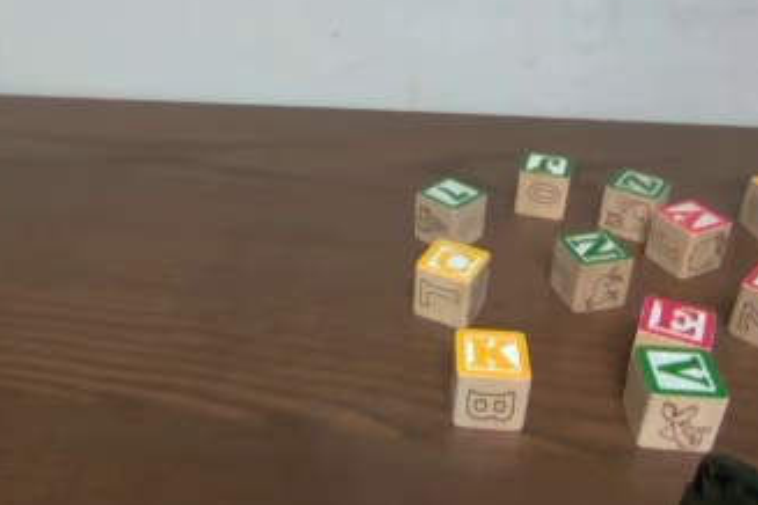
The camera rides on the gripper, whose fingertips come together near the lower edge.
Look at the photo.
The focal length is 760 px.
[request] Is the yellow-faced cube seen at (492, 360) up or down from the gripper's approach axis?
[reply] down
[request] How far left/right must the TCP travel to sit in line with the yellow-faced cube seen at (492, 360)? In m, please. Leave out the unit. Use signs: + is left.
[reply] -0.073
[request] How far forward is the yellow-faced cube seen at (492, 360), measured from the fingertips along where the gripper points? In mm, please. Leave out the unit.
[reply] 187
